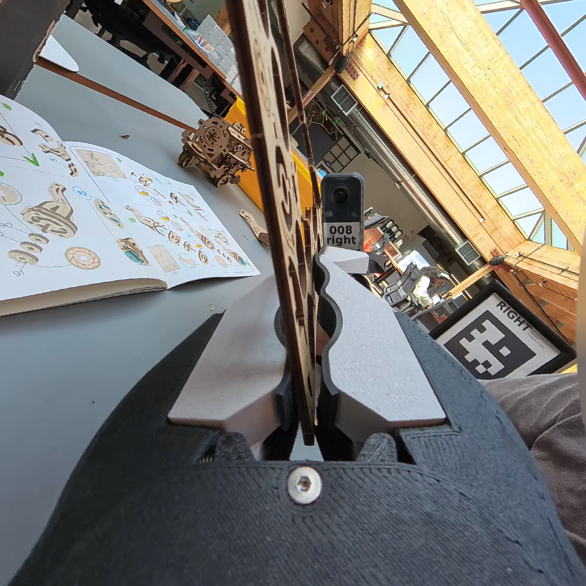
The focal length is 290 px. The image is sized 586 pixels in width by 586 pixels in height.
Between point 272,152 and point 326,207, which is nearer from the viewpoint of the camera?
point 272,152

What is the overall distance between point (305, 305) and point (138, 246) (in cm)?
16.4

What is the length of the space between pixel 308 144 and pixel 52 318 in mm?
160

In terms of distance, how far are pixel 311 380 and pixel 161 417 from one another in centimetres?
4.4

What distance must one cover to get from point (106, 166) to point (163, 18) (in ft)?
7.185

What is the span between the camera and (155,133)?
385 millimetres

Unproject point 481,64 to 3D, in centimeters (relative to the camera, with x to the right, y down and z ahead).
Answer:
(238.2, -288.4, 338.1)

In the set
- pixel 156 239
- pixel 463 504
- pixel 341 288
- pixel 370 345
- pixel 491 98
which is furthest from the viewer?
pixel 491 98

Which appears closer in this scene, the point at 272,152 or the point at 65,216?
the point at 272,152

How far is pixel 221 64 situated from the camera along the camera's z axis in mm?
2709

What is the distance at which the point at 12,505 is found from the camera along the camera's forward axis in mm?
98

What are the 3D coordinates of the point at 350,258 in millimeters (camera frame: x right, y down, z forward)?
(38, -23, 186)

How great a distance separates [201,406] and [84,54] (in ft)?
1.684

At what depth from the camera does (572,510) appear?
0.235 meters

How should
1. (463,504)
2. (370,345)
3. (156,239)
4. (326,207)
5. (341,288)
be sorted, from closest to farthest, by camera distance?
(463,504), (370,345), (341,288), (156,239), (326,207)

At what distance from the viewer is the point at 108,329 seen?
15.9 cm

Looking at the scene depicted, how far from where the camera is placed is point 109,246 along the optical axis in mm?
171

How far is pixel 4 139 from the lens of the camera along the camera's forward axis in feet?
0.537

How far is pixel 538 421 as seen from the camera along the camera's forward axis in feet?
1.027

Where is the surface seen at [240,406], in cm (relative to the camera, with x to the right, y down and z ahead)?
(-1.2, 2.6, 6.9)

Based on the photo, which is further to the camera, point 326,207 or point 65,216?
point 326,207

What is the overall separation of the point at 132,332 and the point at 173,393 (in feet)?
0.367

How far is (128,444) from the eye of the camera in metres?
0.064
